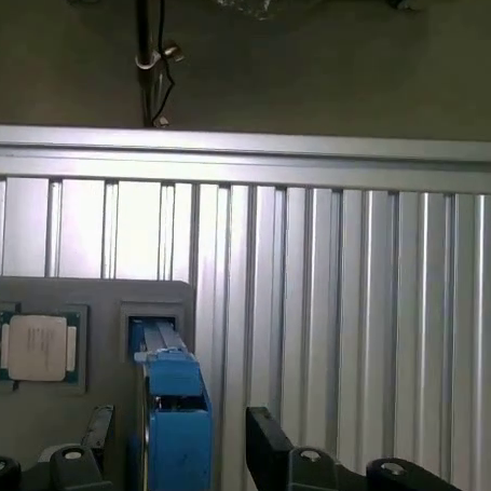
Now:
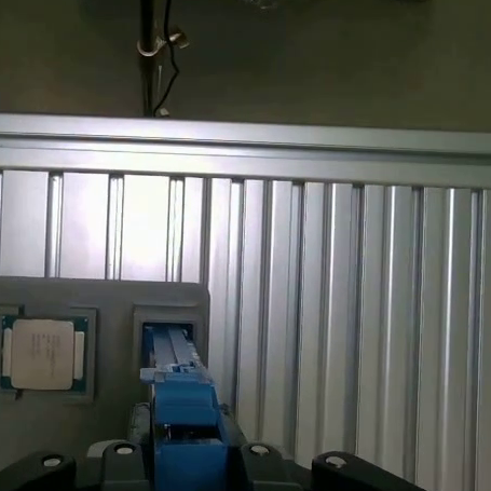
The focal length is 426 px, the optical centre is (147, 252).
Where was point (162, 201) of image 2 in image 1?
[154, 205]
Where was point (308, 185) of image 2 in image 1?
[290, 190]
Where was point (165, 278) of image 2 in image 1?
[157, 277]
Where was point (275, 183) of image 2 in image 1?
[259, 189]
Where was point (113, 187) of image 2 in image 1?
[109, 192]
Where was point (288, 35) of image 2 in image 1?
[286, 47]
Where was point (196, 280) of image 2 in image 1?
[185, 278]
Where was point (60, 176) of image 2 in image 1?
[60, 183]
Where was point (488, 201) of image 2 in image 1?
[461, 206]
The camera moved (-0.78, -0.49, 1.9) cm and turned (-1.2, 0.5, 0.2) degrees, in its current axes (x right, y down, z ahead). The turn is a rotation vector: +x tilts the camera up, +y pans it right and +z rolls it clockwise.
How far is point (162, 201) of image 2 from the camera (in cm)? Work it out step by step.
Match in image 1: (154, 205)
Lens distortion: small
With the camera's turn undone = (154, 205) rotated by (1.2, -0.5, -0.2) degrees = (150, 196)
Disparity in x = 150 − 162 = -12 px
Pixels from centre = 150 − 147 = 3 px
Depth = (focal length × move right − pixels from centre × move ahead) ÷ disparity = (426 × (-0.78) − 3 × 1.9) ÷ (-12) = (-332.28 − 5.7) ÷ (-12) = -337.98 ÷ (-12) = 28.2 cm
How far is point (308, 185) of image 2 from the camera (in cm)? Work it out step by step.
Match in image 1: (290, 190)
Lens distortion: small
With the camera's turn undone = (290, 190) rotated by (1.2, -0.5, -0.2) degrees = (286, 181)
Disparity in x = 286 − 308 = -22 px
Pixels from centre = 286 − 147 = 139 px
Depth = (focal length × move right − pixels from centre × move ahead) ÷ disparity = (426 × (-0.78) − 139 × 1.9) ÷ (-22) = (-332.28 − 264.1) ÷ (-22) = -596.38 ÷ (-22) = 27.1 cm
